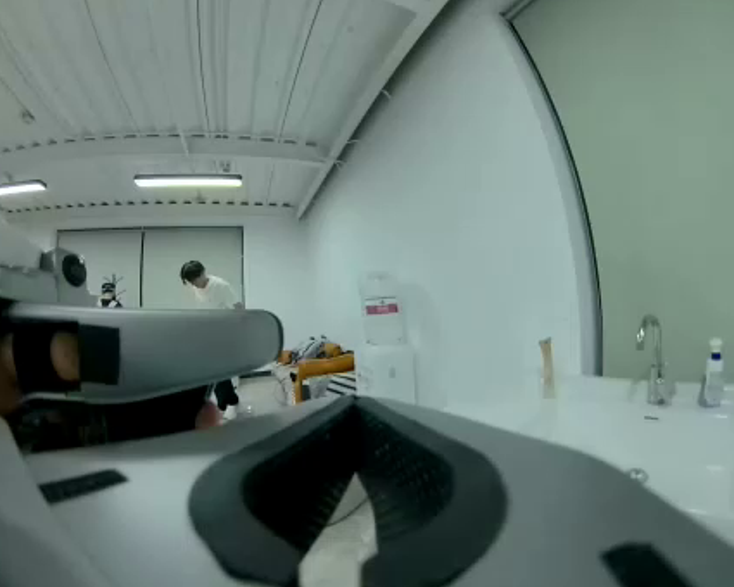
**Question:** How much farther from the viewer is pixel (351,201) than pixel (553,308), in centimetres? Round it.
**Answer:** 159

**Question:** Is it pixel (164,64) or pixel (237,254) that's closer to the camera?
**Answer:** pixel (164,64)

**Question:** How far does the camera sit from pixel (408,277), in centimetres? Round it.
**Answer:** 164

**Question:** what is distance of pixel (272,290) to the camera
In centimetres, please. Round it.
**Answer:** 391

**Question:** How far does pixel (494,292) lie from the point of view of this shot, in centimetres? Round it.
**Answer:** 105

